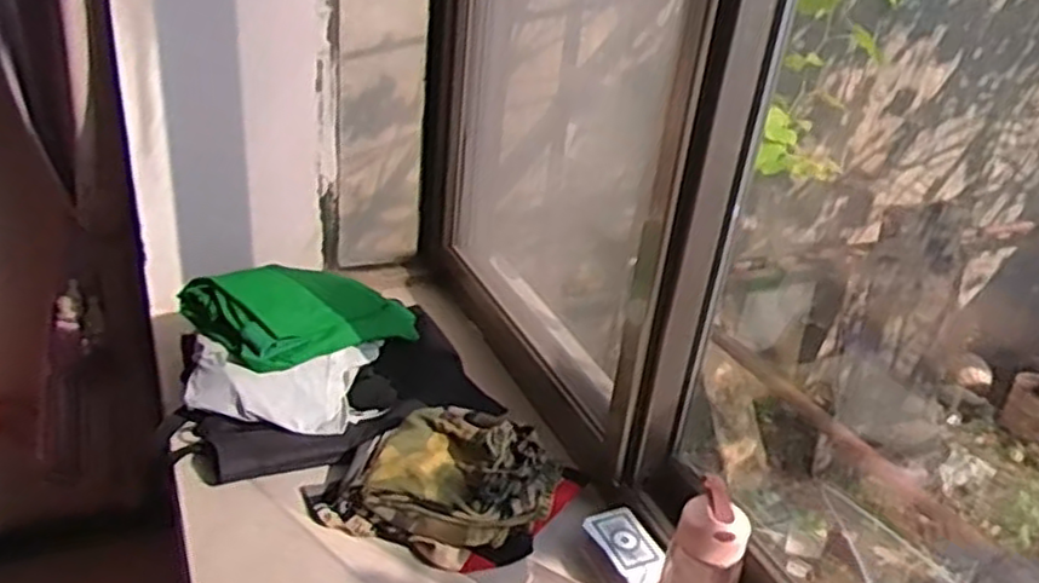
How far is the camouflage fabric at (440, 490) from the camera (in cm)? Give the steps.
Edge pixels: (302, 493), (579, 487)
Actual size ≈ 31.0 cm
Apparent size = √((579 - 302)² + (493 - 487)²) = 277 px
Focal length ≈ 830 px
Depth = focal length · actual size / apparent size = 830 · 31.0 / 277 = 92.9 cm
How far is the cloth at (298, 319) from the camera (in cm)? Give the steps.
Edge pixels: (201, 335), (397, 300)
Actual size ≈ 26.4 cm
Apparent size = √((397 - 201)² + (335 - 300)²) = 199 px
Depth = focal length · actual size / apparent size = 830 · 26.4 / 199 = 110.1 cm
